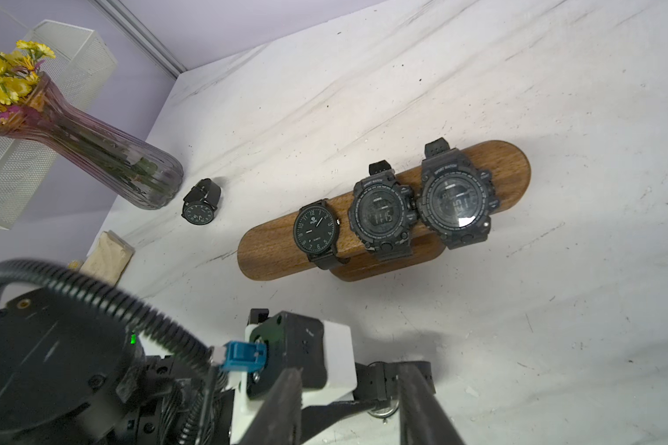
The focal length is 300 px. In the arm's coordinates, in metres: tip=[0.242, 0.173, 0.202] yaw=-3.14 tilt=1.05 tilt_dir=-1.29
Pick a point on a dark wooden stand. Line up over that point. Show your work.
Dark wooden stand: at (270, 258)
Spot straight below the gripper: (444, 393)
Offset right in the image ≈ -0.125 m
Offset up in the image ≈ 0.098 m
Image right, in the arm's axes = (cos(yaw), sin(yaw)) = (cos(-3.14), sin(-3.14)) = (-1.000, -0.002)
Image up, in the arm's axes = (-sin(yaw), cos(yaw)) = (0.002, -1.000)
Move = offset right * image right + offset up * image up = -0.125 * (-1.000, -0.002) + 0.098 * (0.002, -1.000) = (0.125, -0.098) m
New position = tip + move = (0.242, 0.173) + (0.125, -0.098) = (0.367, 0.075) m
Distance to move = sqrt(0.125^2 + (-0.098)^2) = 0.159 m
Lined up before the move (within 0.02 m)? 0.159 >= 0.02, so no
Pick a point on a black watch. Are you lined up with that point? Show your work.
Black watch: at (458, 201)
Spot straight below the gripper: (444, 393)
Offset right in the image ≈ 0.041 m
Offset up in the image ≈ 0.106 m
Image right, in the arm's axes = (cos(yaw), sin(yaw)) = (cos(-3.14), sin(-3.14)) = (-1.000, -0.002)
Image up, in the arm's axes = (-sin(yaw), cos(yaw)) = (0.002, -1.000)
Move = offset right * image right + offset up * image up = 0.041 * (-1.000, -0.002) + 0.106 * (0.002, -1.000) = (-0.041, -0.106) m
New position = tip + move = (0.242, 0.173) + (-0.041, -0.106) = (0.201, 0.067) m
Distance to move = sqrt((-0.041)^2 + (-0.106)^2) = 0.114 m
Lined up (within 0.02 m)? 0.114 >= 0.02, so no
